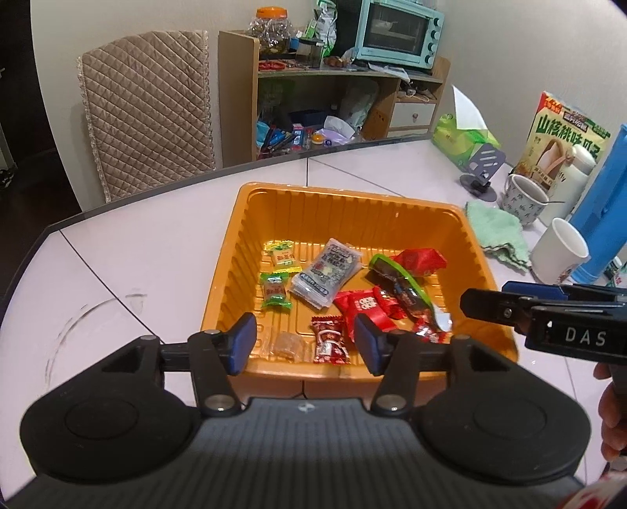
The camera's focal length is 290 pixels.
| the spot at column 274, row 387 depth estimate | 0.240 metres |
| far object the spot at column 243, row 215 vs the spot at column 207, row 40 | the spot at column 207, row 40 |
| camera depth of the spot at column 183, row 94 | 0.796 metres |
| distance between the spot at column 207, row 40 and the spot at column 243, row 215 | 0.796 metres |
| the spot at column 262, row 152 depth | 0.986 metres |
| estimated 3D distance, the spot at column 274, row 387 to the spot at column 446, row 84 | 1.386 metres |
